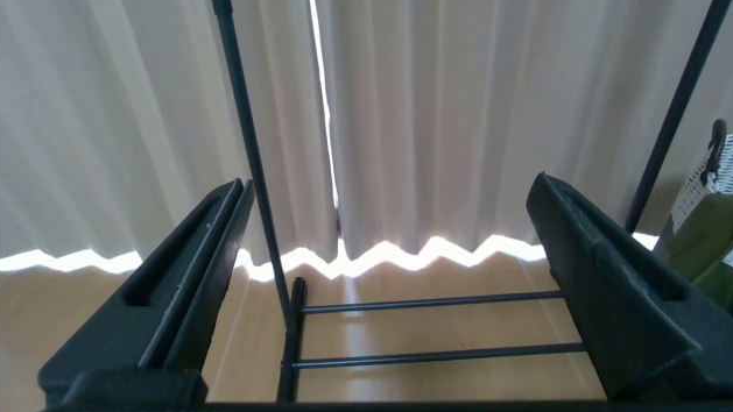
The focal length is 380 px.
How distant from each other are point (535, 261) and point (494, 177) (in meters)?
0.311

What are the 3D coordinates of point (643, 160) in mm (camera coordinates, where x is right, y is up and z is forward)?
(711, 119, 992)

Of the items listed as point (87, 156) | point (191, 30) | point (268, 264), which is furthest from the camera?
point (268, 264)

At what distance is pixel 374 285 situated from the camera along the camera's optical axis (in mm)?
1104

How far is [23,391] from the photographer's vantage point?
91.0cm

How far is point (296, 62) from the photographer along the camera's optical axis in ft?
2.783

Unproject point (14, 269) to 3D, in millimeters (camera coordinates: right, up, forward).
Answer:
(-1155, -210, 1240)

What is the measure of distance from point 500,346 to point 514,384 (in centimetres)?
9.9

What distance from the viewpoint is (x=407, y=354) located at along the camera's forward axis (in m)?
0.916

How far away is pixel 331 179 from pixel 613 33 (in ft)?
2.349

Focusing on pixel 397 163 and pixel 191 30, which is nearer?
pixel 191 30

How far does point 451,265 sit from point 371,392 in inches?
17.72

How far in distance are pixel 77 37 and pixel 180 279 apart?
964mm

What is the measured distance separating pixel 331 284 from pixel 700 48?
3.062ft

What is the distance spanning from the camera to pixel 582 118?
92.4 cm

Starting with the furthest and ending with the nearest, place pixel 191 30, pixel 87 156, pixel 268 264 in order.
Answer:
pixel 268 264 → pixel 87 156 → pixel 191 30

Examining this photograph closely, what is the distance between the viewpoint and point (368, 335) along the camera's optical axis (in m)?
0.971

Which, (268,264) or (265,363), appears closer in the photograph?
(265,363)

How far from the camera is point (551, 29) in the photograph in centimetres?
81.7

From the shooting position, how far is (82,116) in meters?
0.914

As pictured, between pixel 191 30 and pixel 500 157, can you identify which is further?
pixel 500 157

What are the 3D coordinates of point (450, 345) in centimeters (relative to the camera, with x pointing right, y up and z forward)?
(20.2, -33.6, 93.5)

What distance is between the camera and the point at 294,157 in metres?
1.001
